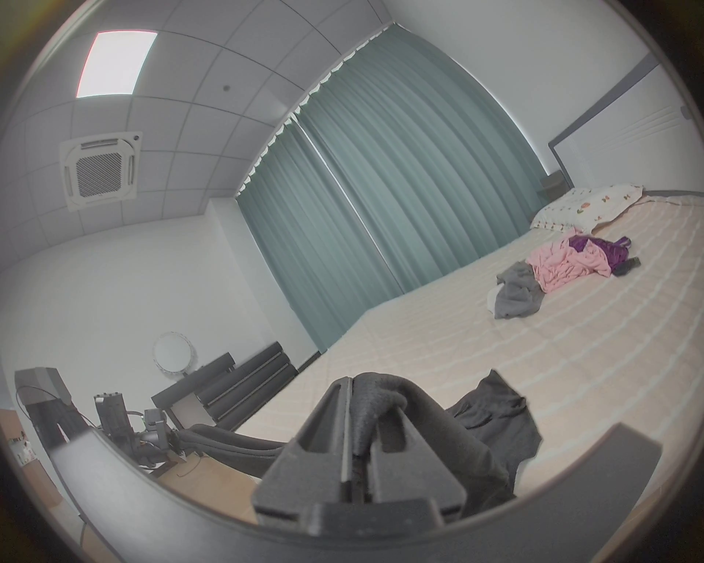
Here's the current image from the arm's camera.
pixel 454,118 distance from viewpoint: 1.18 m
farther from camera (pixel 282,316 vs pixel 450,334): pixel 282,316
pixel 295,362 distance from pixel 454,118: 3.23 m
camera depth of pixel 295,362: 2.41 m
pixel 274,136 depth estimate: 2.04 m
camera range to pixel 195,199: 2.15 m
